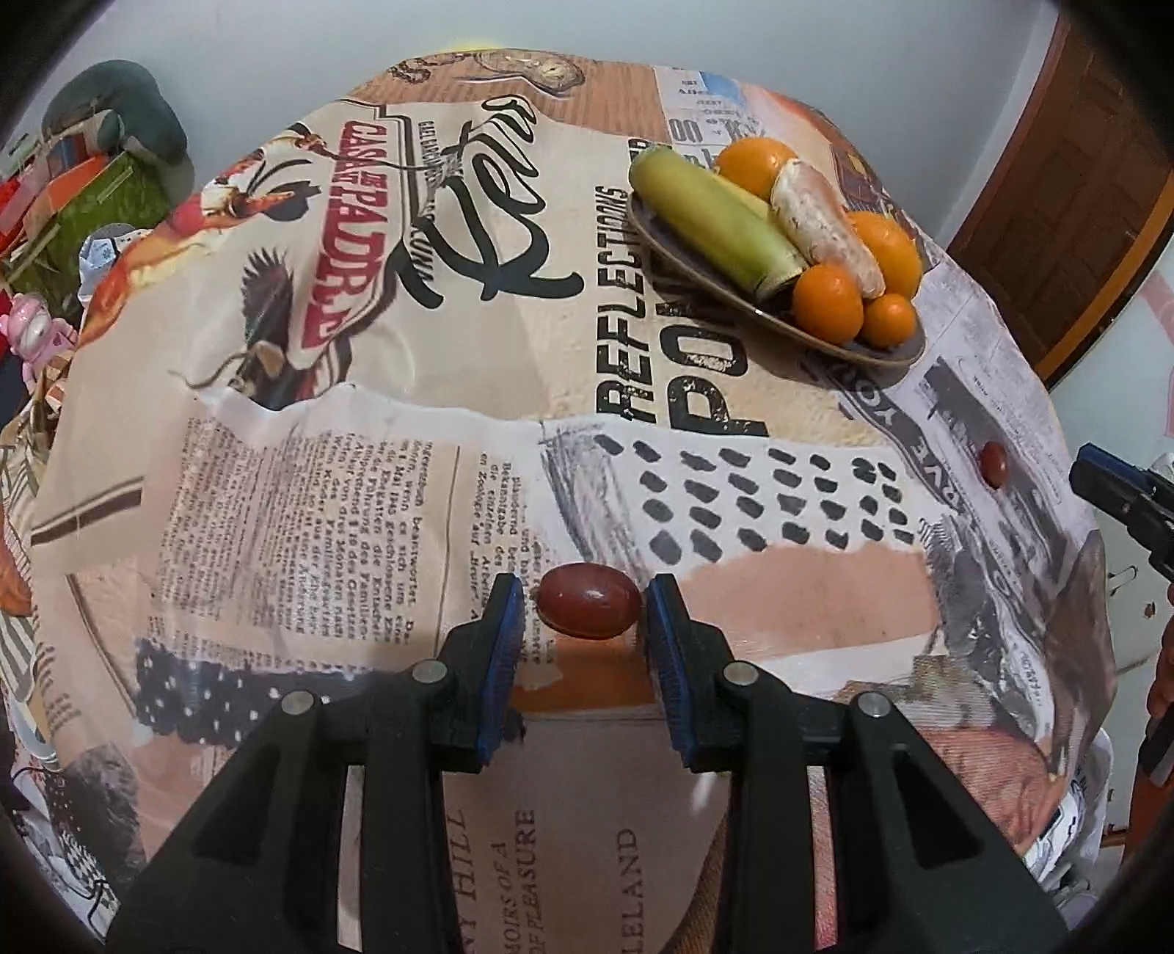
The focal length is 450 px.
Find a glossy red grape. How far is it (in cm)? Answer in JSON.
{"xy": [588, 604], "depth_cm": 11.3}
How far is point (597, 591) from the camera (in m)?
0.113
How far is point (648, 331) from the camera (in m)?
0.189
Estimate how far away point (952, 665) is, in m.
0.119
